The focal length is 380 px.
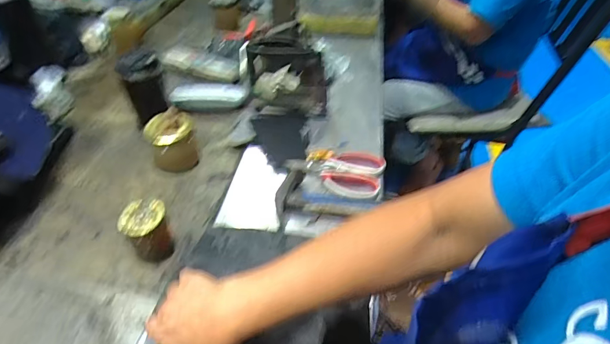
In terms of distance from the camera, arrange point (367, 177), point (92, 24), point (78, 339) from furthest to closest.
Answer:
1. point (92, 24)
2. point (367, 177)
3. point (78, 339)

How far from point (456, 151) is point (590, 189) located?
1.822 meters

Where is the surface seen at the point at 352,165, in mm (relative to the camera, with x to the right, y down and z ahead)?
(86, -12, 684)

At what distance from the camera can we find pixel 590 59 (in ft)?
3.381

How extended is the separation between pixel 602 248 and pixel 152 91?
2.407 feet

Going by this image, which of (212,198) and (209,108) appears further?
(209,108)

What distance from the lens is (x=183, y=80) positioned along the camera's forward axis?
3.057 ft

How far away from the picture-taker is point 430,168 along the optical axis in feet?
5.090

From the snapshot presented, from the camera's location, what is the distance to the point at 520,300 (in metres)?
0.190

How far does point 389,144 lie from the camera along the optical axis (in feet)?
4.240

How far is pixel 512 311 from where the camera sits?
19.1cm

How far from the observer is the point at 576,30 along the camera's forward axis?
41.56 inches

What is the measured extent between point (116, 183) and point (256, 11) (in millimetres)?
875

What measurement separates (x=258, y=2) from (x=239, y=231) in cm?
97.3

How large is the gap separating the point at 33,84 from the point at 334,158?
69.1 cm

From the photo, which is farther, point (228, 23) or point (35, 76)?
point (228, 23)

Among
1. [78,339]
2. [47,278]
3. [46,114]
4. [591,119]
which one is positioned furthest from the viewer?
[46,114]

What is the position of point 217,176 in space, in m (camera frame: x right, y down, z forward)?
(-0.160, 0.008, 0.704)

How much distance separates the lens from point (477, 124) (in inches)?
48.06

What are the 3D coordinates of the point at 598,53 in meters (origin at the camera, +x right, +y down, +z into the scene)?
(0.792, -0.319, 1.015)

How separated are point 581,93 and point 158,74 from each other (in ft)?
3.809

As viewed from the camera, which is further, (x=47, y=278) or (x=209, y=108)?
(x=209, y=108)

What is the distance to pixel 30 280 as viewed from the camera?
485 millimetres
